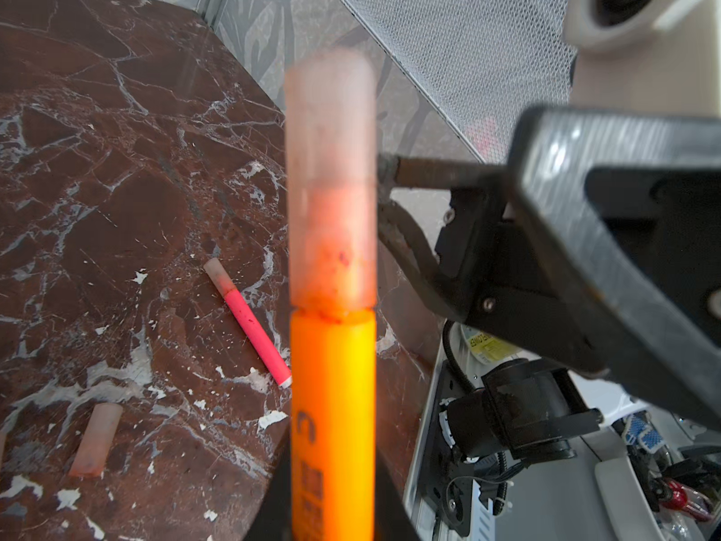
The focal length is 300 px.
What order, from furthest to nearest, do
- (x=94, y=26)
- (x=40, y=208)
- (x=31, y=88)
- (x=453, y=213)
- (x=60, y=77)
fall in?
1. (x=94, y=26)
2. (x=60, y=77)
3. (x=31, y=88)
4. (x=40, y=208)
5. (x=453, y=213)

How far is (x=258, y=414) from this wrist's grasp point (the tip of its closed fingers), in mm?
186

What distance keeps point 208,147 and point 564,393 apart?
0.479 meters

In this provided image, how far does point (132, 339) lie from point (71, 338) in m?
0.035

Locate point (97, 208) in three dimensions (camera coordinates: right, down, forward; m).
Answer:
(-0.229, -0.051, 0.243)

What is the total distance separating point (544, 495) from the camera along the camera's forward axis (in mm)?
476

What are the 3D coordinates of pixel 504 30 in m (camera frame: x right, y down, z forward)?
(0.208, -0.329, 0.466)

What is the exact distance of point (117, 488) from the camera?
0.170m

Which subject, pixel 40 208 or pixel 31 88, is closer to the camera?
pixel 40 208

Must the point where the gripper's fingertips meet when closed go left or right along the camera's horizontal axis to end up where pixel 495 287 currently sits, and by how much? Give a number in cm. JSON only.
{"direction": "right", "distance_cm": 6.6}

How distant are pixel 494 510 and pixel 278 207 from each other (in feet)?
1.470

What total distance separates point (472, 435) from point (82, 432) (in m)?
0.360

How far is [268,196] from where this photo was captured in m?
0.407

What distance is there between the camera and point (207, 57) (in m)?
0.485

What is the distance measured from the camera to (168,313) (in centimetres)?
24.2

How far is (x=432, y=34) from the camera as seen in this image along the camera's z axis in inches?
19.38

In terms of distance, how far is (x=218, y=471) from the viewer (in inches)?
8.27

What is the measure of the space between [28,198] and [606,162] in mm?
339

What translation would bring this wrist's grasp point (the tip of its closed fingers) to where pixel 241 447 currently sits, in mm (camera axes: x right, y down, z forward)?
(-84, 78, 135)

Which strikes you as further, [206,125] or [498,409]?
[206,125]

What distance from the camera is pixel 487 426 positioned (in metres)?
0.349

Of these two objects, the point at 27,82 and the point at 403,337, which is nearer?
the point at 27,82

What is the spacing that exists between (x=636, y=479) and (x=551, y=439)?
0.438 metres

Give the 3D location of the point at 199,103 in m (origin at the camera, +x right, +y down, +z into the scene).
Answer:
(-0.229, -0.221, 0.410)

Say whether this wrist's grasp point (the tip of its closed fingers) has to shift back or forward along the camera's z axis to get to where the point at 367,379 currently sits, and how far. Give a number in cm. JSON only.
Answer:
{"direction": "back", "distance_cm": 4.4}

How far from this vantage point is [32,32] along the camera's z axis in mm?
285

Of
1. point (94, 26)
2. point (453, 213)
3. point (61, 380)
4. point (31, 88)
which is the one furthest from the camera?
point (94, 26)
